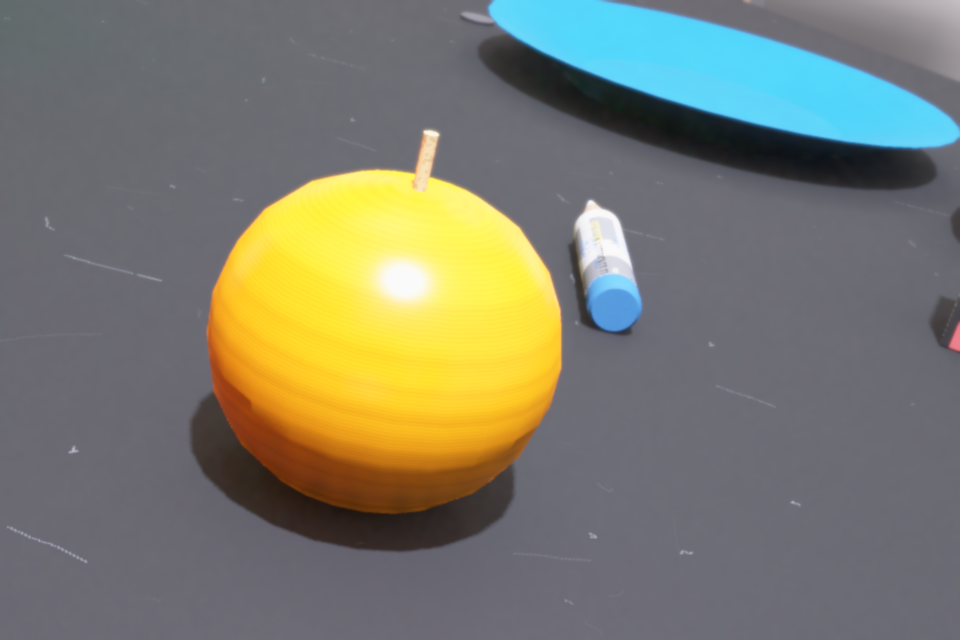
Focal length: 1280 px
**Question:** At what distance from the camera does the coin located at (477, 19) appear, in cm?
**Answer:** About 67.5 cm

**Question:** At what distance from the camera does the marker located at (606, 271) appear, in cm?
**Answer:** About 33.8 cm

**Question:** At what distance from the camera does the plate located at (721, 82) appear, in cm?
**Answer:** About 65.9 cm

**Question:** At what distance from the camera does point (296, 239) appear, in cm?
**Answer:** About 20.9 cm

